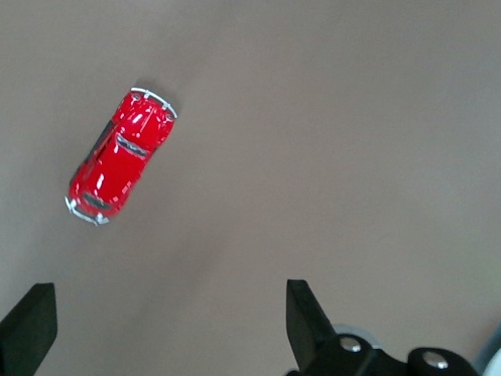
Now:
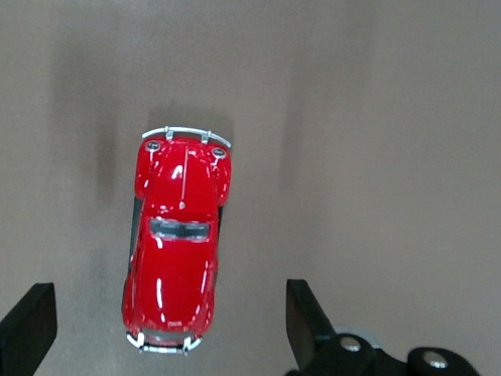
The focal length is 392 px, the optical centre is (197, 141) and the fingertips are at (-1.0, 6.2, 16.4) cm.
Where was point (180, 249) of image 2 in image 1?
[126, 157]
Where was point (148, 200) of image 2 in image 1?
[121, 124]
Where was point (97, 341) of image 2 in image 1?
[41, 197]
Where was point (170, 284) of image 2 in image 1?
[109, 177]
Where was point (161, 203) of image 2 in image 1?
[128, 129]
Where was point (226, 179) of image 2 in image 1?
[165, 135]
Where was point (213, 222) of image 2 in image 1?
[149, 152]
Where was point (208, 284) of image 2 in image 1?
[128, 189]
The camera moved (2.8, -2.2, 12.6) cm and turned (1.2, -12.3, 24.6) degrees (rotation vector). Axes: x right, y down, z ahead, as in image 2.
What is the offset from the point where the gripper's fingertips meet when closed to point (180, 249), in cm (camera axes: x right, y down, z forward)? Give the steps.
In image 1: (126, 157)
Lens distortion: small
With the camera's turn undone = (126, 157) rotated by (-1.2, 12.3, -24.6) degrees = (223, 175)
Shift in y = 175 - 249 = -74 px
Pixels from centre = 175 - 141 = 34 px
Depth = (focal length * move down - pixels from centre * move ahead) / shift = (392 * (-2.2) - 34 * 12.6) / (-74) = (-862.4 - 428.4) / (-74) = -1290.8 / (-74) = 17.4 cm
Right of the camera = (x - centre x) * depth / focal length = (180 - 197) * 17.4 / 392 = -0.8 cm
Down from the camera = (y - centre y) * depth / focal length = (249 - 141) * 17.4 / 392 = 4.8 cm
From the fingertips = (right, down, depth) - fingertips = (-0.8, 4.8, 17.4) - (-1.0, 6.2, 16.4) = (0.2, -1.4, 1.0) cm
If I closed now, would that point be between the fingertips? maybe
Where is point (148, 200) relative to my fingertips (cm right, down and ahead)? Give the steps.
In image 1: (121, 124)
Lens distortion: small
With the camera's turn undone = (121, 124) rotated by (-1.2, 12.3, -24.6) degrees = (205, 147)
Shift in x = 205 - 148 = 57 px
Pixels from centre = 205 - 197 = 8 px
Depth = (focal length * move right - pixels from centre * move ahead) / shift = (392 * 2.8 - 8 * 12.6) / 57 = (1097.6 - 100.8) / 57 = 996.8 / 57 = 17.5 cm
Right of the camera = (x - centre x) * depth / focal length = (148 - 197) * 17.5 / 392 = -2.2 cm
Down from the camera = (y - centre y) * depth / focal length = (200 - 141) * 17.5 / 392 = 2.6 cm
From the fingertips = (right, down, depth) - fingertips = (-2.2, 2.6, 17.5) - (-1.0, 6.2, 16.4) = (-1.2, -3.6, 1.1) cm
If I closed now, would that point be between the fingertips? no
